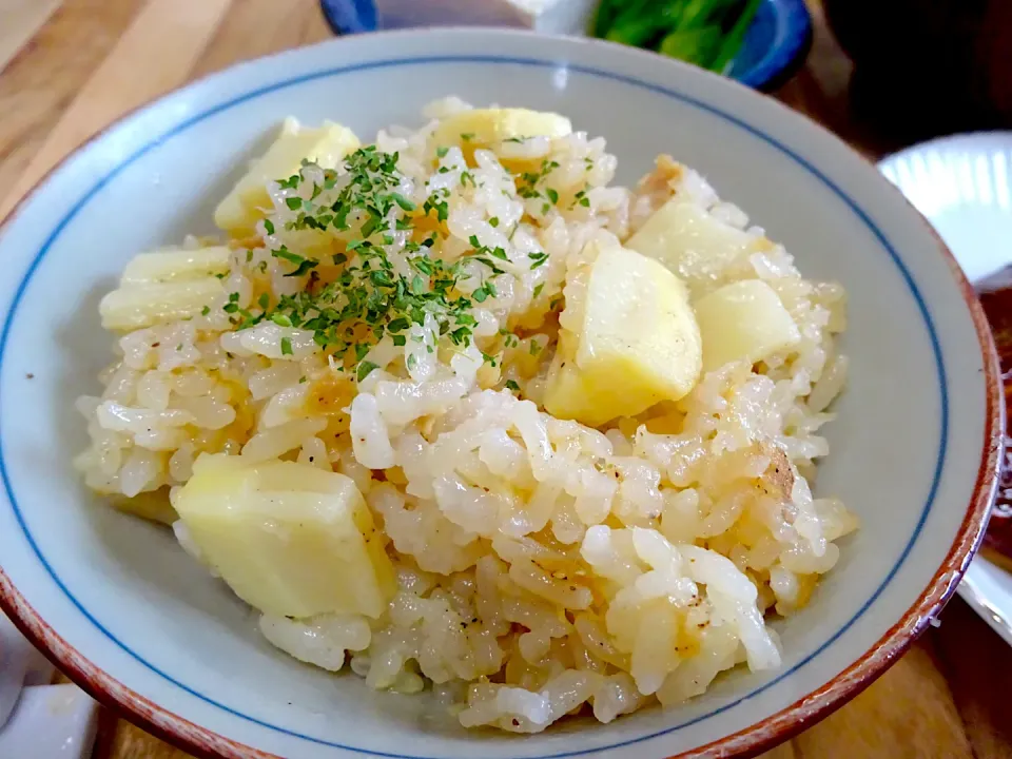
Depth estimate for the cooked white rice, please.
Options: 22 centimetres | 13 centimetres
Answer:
13 centimetres
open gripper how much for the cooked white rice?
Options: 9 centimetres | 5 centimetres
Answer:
9 centimetres
